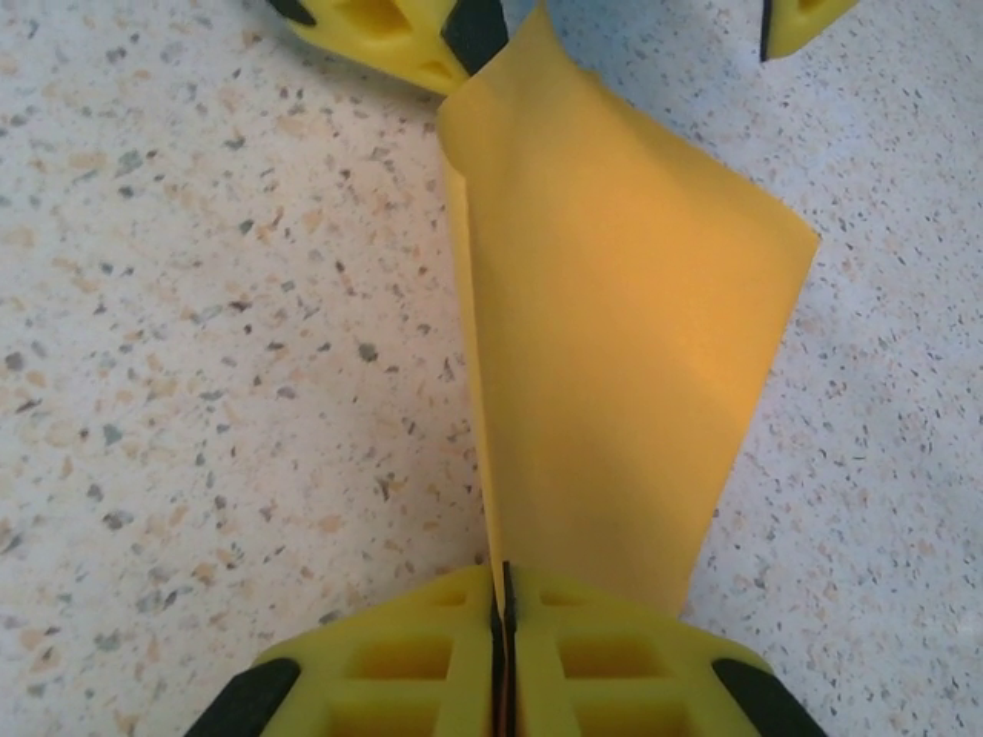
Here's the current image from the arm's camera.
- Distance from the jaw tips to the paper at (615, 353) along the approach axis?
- 0.055 m
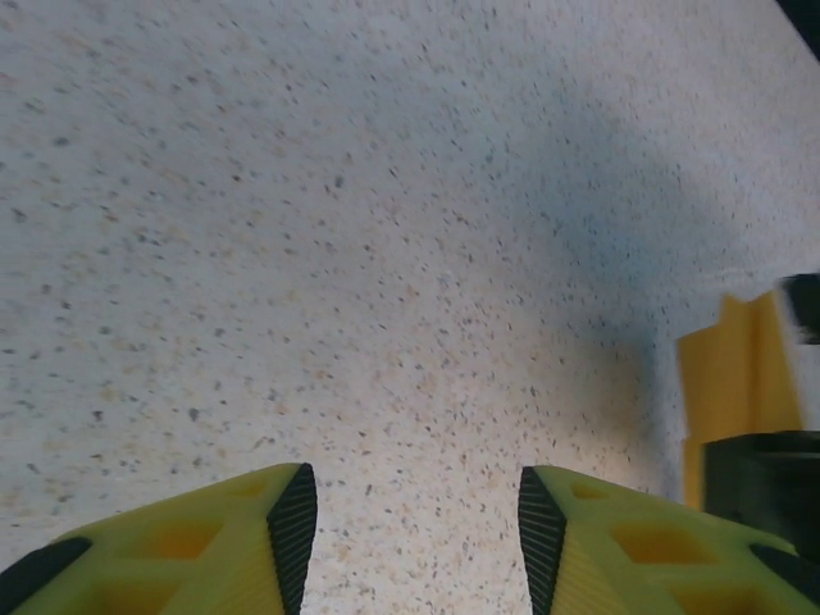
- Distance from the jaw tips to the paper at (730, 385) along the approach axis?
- 0.130 m
